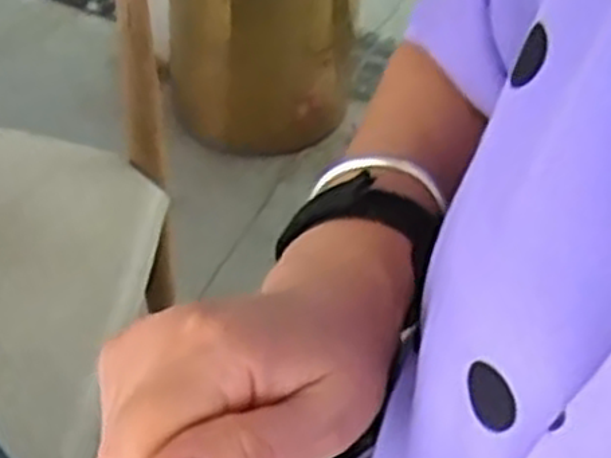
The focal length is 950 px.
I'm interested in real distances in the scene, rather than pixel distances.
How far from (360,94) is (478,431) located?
137.5cm

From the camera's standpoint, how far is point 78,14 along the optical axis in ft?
5.488

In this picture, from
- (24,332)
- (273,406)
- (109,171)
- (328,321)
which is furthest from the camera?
(109,171)

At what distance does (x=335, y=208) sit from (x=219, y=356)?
123 millimetres

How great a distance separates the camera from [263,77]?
1.379m

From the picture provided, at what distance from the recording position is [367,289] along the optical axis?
0.313 meters

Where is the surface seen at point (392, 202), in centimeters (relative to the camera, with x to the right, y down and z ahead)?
(3.3, -1.0, 35.8)

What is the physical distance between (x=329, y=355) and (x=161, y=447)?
0.059 metres

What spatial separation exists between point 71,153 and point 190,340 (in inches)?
24.96

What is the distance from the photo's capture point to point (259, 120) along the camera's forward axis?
4.692 ft

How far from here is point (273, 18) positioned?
51.50 inches

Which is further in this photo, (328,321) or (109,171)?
(109,171)

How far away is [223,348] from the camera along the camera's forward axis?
24.6 centimetres

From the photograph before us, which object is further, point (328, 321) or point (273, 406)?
point (328, 321)

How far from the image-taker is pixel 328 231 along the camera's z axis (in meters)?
0.349

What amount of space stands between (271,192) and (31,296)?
697 millimetres

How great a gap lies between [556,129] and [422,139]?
0.616ft

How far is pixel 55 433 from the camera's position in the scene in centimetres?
65.4

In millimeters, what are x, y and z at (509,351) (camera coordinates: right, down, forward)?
(48, 29, 227)

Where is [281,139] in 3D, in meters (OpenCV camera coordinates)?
(-0.038, -0.140, 1.466)

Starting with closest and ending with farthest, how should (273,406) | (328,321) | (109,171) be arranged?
(273,406)
(328,321)
(109,171)

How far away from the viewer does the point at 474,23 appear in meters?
0.391

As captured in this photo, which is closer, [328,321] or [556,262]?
[556,262]
